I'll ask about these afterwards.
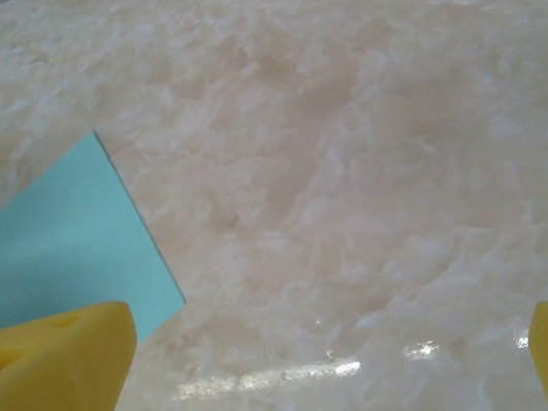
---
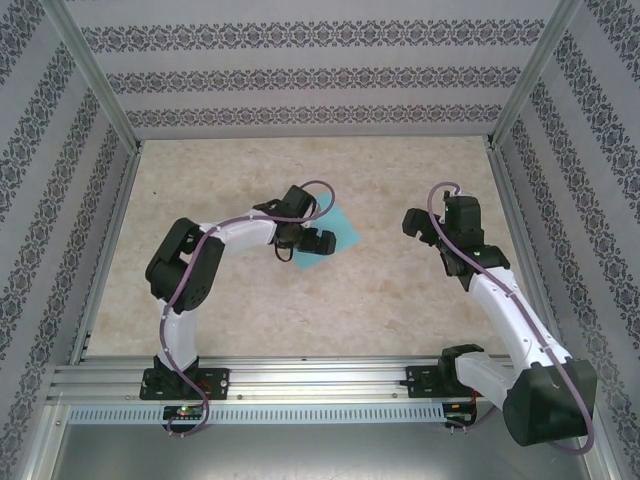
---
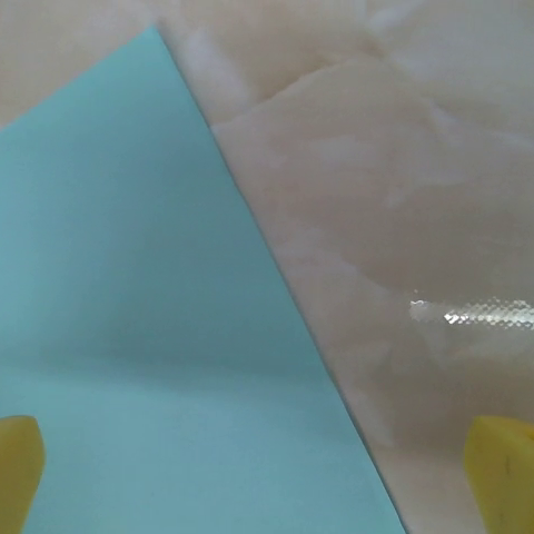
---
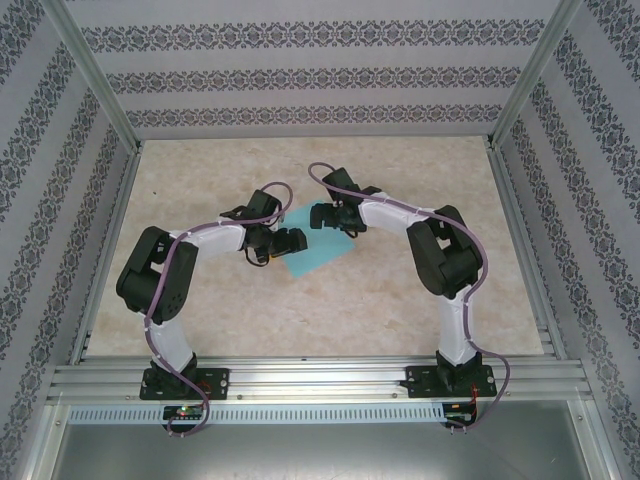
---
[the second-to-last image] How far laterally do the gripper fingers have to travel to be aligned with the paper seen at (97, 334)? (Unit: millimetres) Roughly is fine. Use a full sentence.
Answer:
The left/right gap between the gripper fingers and the paper seen at (97, 334) measures 43 mm left.
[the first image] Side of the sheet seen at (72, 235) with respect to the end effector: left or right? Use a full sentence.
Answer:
For alignment with the sheet seen at (72, 235), the direction of travel is left.
